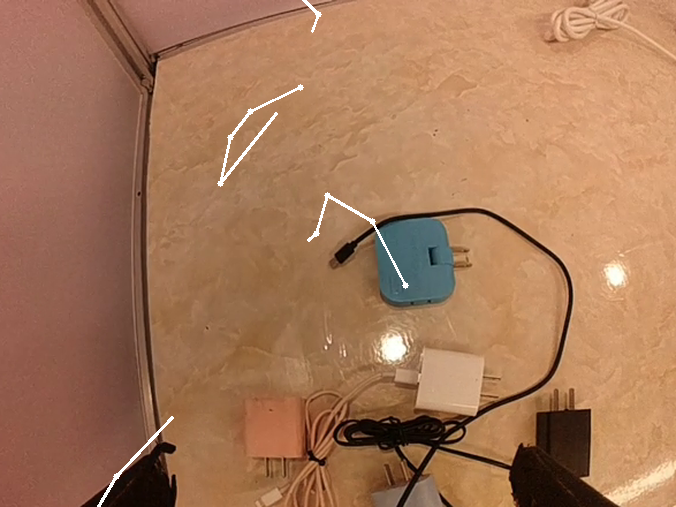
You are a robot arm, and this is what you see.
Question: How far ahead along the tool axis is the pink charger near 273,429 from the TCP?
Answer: ~12.7 cm.

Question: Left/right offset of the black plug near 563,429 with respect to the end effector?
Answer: Right 15.5 cm.

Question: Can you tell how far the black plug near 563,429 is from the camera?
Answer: ~23.4 cm.

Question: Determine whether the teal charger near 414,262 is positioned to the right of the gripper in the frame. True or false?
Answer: True.

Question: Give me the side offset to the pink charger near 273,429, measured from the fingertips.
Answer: Left 4.2 cm.

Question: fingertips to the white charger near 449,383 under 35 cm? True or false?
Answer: True.

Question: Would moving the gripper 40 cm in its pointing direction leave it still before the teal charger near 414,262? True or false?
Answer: False.

